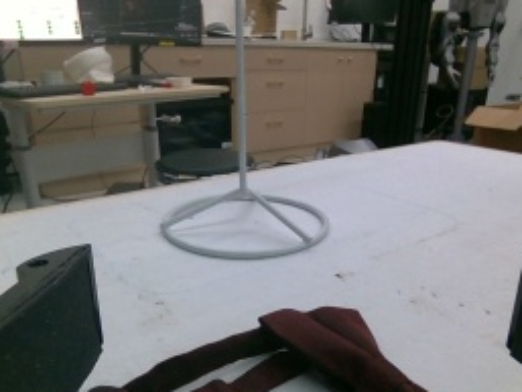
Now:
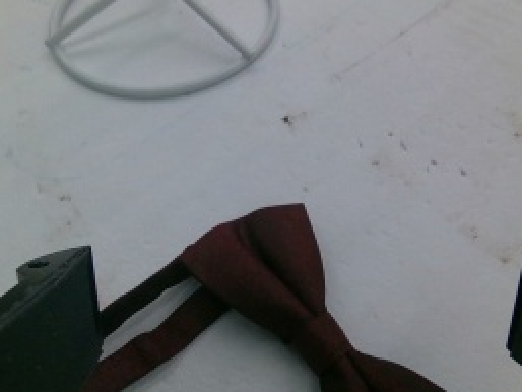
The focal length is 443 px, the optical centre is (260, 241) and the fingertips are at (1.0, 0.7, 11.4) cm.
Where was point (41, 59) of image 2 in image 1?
[154, 235]
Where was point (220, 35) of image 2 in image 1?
[288, 228]
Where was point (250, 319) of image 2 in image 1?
[316, 379]
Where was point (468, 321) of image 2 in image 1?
out of view
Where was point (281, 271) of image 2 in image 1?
[343, 336]
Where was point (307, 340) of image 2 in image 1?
[369, 378]
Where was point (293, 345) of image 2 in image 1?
out of view
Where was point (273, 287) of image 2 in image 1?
[338, 340]
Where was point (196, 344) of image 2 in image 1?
out of view
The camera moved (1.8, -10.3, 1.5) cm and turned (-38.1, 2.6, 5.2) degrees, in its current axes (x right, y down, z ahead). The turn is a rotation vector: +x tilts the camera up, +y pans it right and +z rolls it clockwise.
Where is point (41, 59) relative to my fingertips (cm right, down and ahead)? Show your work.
In image 1: (154, 235)
Lens distortion: small
With the camera's turn undone = (154, 235) rotated by (38.1, -2.6, -5.2) degrees = (83, -103)
Disparity in y = -103 - 59 = -162 px
Pixels from centre = -103 - 241 = -344 px
Depth = (focal length * move down - pixels from centre * move ahead) / disparity = (443 * (-10.3) - (-344) * 1.5) / (-162) = (-4562.9 - (-516)) / (-162) = -4046.9 / (-162) = 25.0 cm
Right of the camera ≈ -12.4 cm
Down from the camera ≈ -10.4 cm
From the fingertips = (right, down, depth) - fingertips = (-12.4, -10.4, 25.0) - (1.0, 0.7, 11.4) = (-13.4, -11.1, 13.6) cm
Between the fingers? no
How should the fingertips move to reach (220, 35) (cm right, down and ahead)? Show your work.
In image 1: (288, 228)
Lens distortion: small
With the camera's turn undone = (288, 228) rotated by (38.1, -2.6, -5.2) degrees = (254, -130)
Disparity in y = -130 - 35 = -165 px
Pixels from centre = -130 - 241 = -371 px
Depth = (focal length * move down - pixels from centre * move ahead) / disparity = (443 * (-10.3) - (-371) * 1.5) / (-165) = (-4562.9 - (-556.5)) / (-165) = -4006.4 / (-165) = 24.3 cm
Right of the camera = (x - centre x) * depth / focal length = (220 - 260) * 24.3 / 443 = -2.2 cm
Down from the camera = (y - centre y) * depth / focal length = (35 - 241) * 24.3 / 443 = -11.3 cm
From the fingertips = (right, down, depth) - fingertips = (-2.2, -11.3, 24.3) - (1.0, 0.7, 11.4) = (-3.2, -12.0, 12.9) cm
Between the fingers? no
